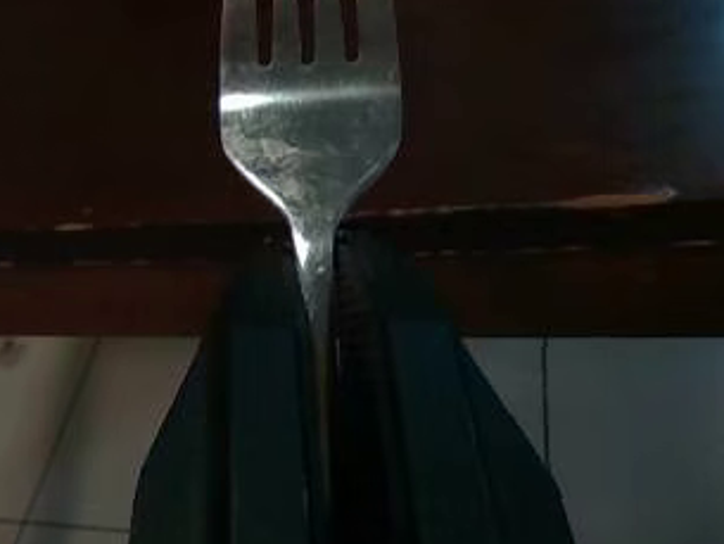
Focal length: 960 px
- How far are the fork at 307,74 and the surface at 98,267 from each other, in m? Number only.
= 0.184
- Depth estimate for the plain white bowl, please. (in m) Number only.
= No plain white bowl in view.
